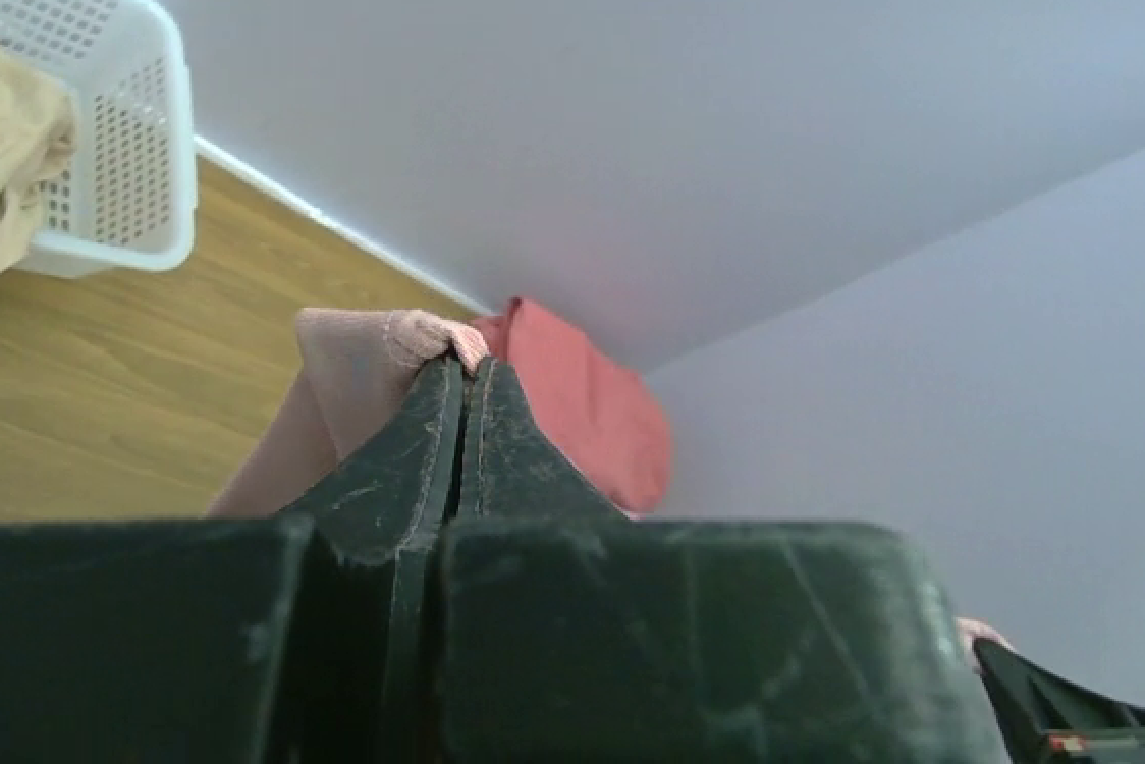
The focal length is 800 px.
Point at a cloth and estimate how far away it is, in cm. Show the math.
Location: (591, 406)
Edge pixels: (501, 315), (667, 480)
Size in pixels = sqrt((667 - 501)**2 + (480 - 315)**2) = 234 px
Real size ~ 29.9 cm
Distance from the camera = focal length * real size / size in pixels = 800 * 29.9 / 234 = 102.2 cm
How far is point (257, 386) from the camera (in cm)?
70.4
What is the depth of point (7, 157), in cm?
49.4
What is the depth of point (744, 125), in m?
0.81
